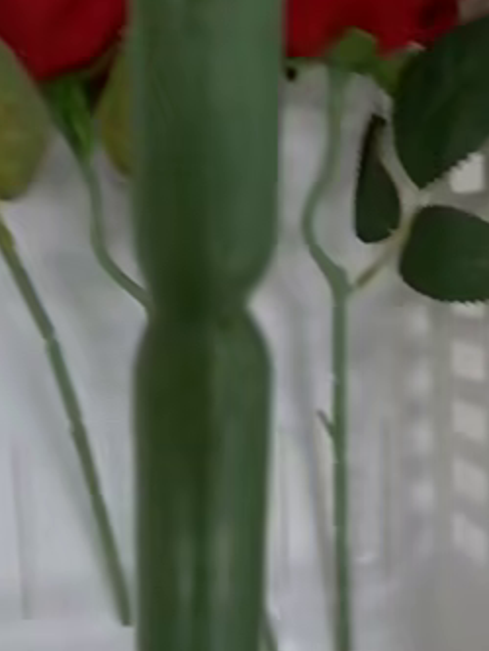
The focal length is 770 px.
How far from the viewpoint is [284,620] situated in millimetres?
340

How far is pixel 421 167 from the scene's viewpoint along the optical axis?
27.3cm

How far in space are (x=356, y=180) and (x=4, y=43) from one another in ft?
0.496

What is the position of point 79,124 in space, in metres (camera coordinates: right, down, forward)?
(-0.058, -0.071, 0.265)

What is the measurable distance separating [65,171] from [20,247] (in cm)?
3.5

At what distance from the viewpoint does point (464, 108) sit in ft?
0.852

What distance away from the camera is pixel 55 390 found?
12.15 inches

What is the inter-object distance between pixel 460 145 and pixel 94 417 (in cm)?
17.3

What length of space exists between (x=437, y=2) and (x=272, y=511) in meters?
0.210

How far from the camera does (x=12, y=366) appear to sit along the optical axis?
305mm

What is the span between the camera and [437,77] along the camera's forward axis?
266 millimetres

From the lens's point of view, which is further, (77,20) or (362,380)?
(362,380)

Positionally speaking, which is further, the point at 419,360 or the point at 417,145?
the point at 419,360

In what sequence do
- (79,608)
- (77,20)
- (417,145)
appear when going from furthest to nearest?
(79,608)
(417,145)
(77,20)

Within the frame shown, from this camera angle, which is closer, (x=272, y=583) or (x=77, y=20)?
(x=77, y=20)

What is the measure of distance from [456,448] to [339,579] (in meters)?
0.076

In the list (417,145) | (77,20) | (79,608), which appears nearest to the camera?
(77,20)

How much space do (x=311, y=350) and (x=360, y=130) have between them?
94 millimetres

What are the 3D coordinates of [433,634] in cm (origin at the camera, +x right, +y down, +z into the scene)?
(8.3, 13.7, 35.0)

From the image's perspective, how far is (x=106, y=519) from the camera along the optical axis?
31.6 cm

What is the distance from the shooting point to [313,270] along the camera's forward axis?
326 millimetres

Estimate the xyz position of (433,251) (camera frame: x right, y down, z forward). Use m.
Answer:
(0.065, -0.026, 0.273)

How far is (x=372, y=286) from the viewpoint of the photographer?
33.2 centimetres
